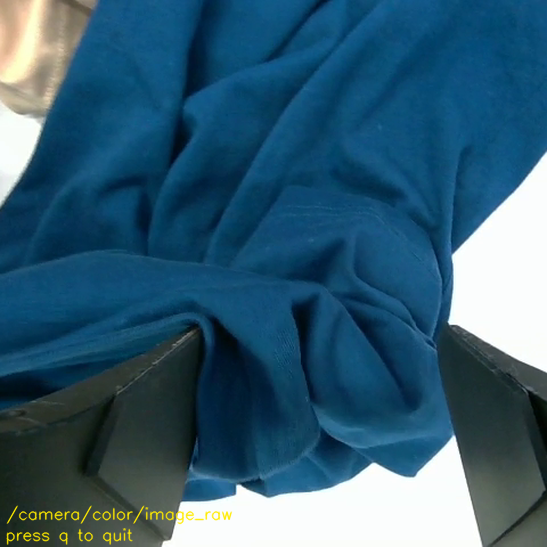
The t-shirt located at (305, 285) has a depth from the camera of 6 in.
